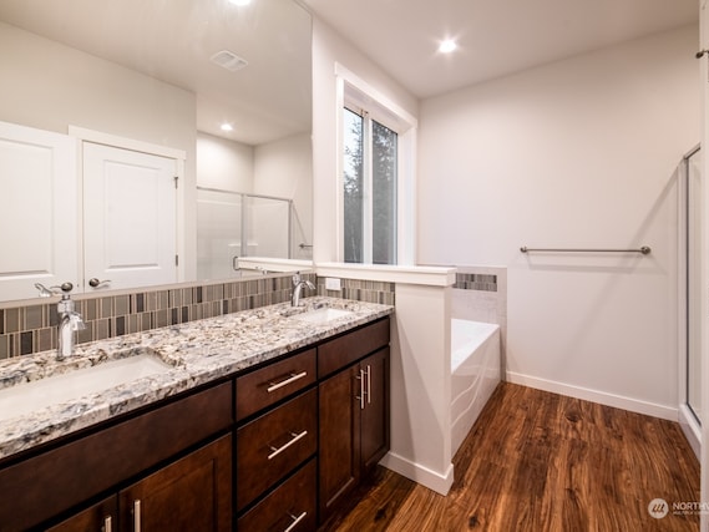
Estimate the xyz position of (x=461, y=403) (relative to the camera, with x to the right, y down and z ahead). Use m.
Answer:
(0.64, 0.83, 2.05)

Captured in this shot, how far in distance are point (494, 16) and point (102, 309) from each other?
270 centimetres

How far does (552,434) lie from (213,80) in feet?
9.31

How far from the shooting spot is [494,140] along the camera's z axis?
2.99 m

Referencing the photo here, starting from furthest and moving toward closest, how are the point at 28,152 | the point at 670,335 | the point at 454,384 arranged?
1. the point at 670,335
2. the point at 454,384
3. the point at 28,152

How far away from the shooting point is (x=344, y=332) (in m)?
1.47

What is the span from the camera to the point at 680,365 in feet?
7.59

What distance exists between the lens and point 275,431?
115 centimetres

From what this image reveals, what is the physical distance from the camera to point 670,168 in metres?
2.35

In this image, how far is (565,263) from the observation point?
2.71 metres

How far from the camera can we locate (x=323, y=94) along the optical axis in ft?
7.11

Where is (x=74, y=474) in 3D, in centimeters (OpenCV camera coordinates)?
(-59, 44, 69)

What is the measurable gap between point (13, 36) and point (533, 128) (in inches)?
124

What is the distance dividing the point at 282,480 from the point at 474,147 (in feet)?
9.75

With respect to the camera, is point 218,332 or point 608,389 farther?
point 608,389

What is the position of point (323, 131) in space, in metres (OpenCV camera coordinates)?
(-0.20, -0.87, 2.17)

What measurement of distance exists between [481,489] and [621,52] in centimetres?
307

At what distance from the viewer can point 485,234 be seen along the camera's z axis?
3055 millimetres

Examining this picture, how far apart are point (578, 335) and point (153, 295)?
292 centimetres

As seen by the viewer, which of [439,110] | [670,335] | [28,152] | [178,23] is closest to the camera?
[28,152]

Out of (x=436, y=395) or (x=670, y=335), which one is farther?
(x=670, y=335)

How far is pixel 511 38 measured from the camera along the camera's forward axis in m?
2.40

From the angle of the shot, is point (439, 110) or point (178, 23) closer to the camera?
point (178, 23)
